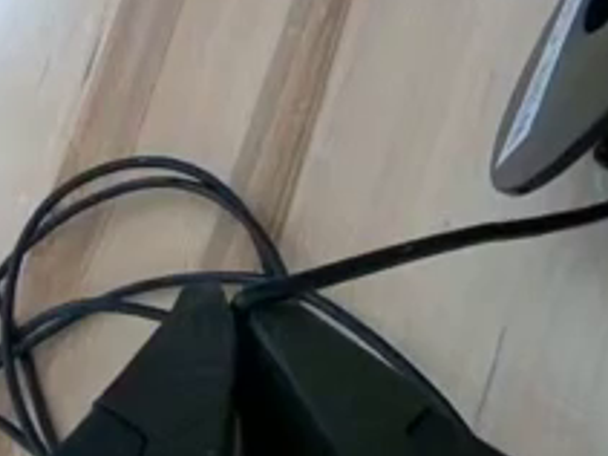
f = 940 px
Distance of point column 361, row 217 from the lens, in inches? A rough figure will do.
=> Looks like 7 in.
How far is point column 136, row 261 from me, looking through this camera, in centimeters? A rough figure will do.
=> Roughly 19 cm from the viewpoint.
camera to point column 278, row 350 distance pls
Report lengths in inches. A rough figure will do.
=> Maybe 3 in.
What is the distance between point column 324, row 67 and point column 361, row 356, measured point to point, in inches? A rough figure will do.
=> It's about 4 in.
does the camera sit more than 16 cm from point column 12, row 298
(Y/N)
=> Y
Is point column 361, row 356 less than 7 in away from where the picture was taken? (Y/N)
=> Y
